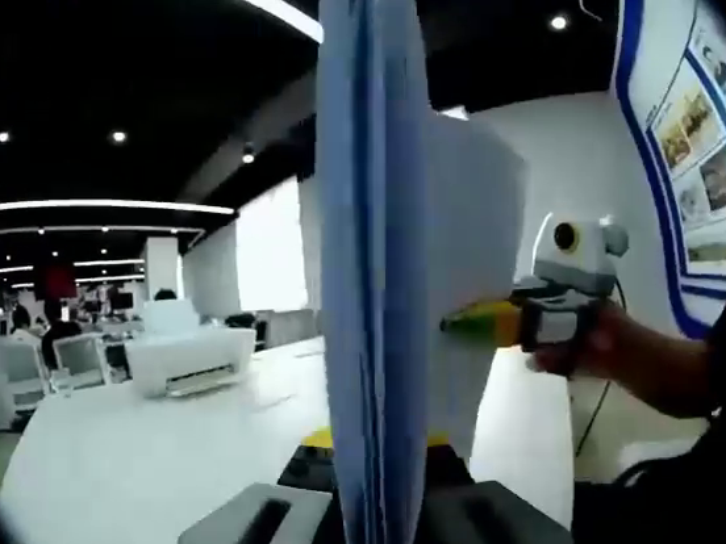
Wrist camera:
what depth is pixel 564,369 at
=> around 19.2 cm
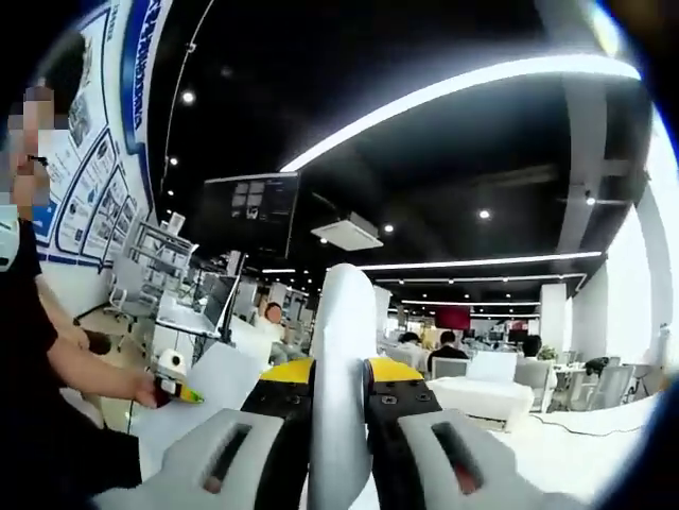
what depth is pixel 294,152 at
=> around 258.2 cm
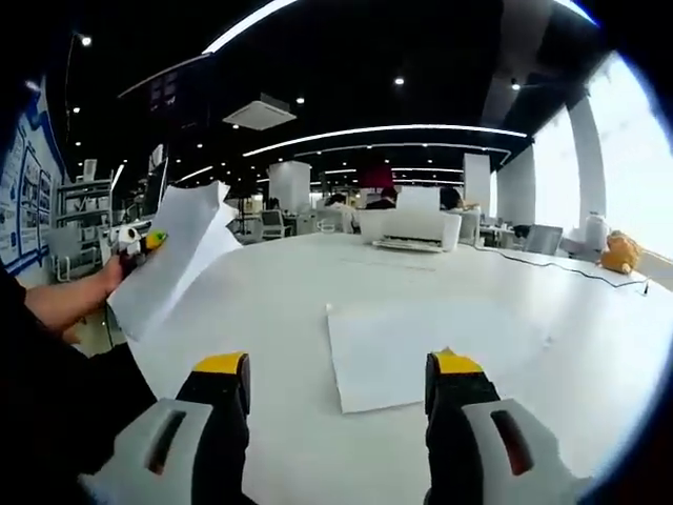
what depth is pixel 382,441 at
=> around 10.8 cm
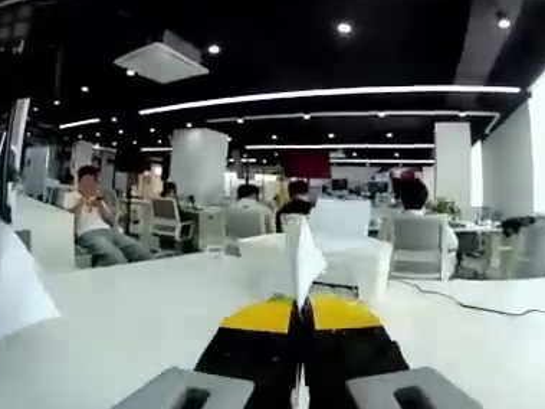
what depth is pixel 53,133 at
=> around 458.6 cm
